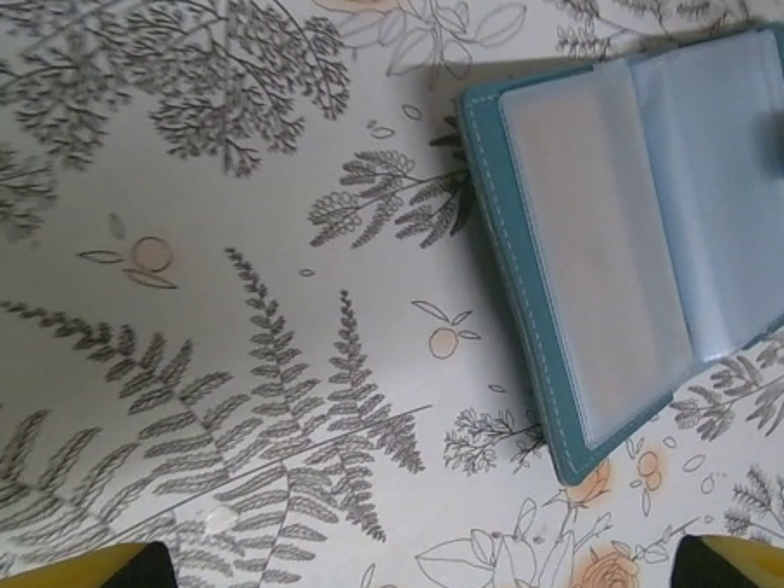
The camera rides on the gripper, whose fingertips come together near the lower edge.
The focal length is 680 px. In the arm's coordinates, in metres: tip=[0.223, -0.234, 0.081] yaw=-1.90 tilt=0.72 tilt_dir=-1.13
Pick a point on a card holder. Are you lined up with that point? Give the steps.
Card holder: at (649, 184)
Going straight down, the gripper lands at: (265, 486)
Offset right in the image ≈ 0.112 m
Offset up in the image ≈ 0.076 m
Image right, in the arm's axes = (cos(yaw), sin(yaw)) = (cos(-1.90), sin(-1.90)) = (-0.323, -0.946)
Image up, in the arm's axes = (-sin(yaw), cos(yaw)) = (0.946, -0.323)
Move = offset right × image right + offset up × image up = 0.112 × (-0.323, -0.946) + 0.076 × (0.946, -0.323) = (0.036, -0.131) m
Goal = tip + move = (0.223, -0.234) + (0.036, -0.131) = (0.259, -0.365) m
Length of the move = √(0.036² + (-0.131)²) = 0.136 m
Lined up (within 0.02 m)? 0.136 ≥ 0.02, so no
